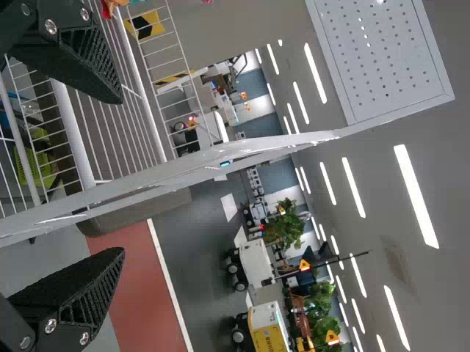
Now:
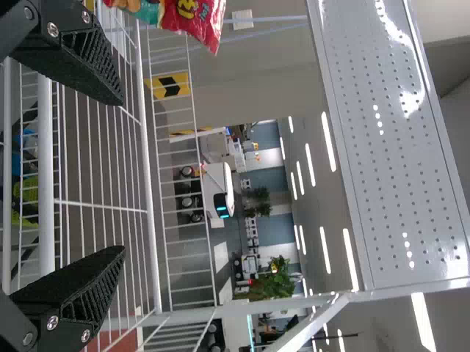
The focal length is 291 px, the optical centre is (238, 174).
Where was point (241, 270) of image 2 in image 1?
[252, 218]
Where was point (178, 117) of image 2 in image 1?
[157, 63]
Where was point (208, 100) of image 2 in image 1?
[184, 37]
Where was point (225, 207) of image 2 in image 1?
hidden
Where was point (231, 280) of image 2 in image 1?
[243, 228]
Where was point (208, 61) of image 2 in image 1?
out of view
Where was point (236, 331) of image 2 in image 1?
[256, 267]
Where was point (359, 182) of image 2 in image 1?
[331, 30]
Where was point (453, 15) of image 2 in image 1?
out of view
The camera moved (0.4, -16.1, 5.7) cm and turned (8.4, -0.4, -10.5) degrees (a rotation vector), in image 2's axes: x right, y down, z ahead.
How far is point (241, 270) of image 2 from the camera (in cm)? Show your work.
Match in image 1: (252, 218)
Lens distortion: small
With the camera's turn undone = (252, 218) rotated by (-8.4, 0.4, 10.5) degrees = (242, 265)
Shift in y = 265 − 270 = -5 px, too small to triangulate
Estimated depth ≈ 880.7 cm
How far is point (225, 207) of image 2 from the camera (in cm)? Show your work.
Match in image 1: hidden, so can't triangulate
Estimated depth ≈ 399.3 cm
